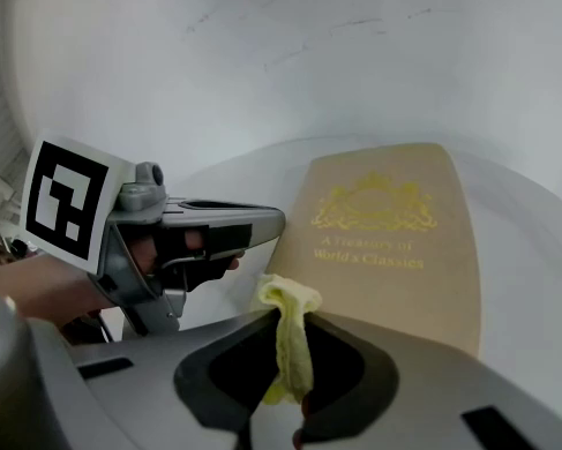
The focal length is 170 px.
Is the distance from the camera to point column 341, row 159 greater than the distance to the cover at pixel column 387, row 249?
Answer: yes
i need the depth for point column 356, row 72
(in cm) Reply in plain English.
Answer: Relative to the camera, point column 356, row 72 sits at a depth of 22.6 cm.
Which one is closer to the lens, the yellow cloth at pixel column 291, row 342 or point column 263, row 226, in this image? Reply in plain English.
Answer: Comparing the yellow cloth at pixel column 291, row 342 with point column 263, row 226, the nearer to the camera is the yellow cloth at pixel column 291, row 342.
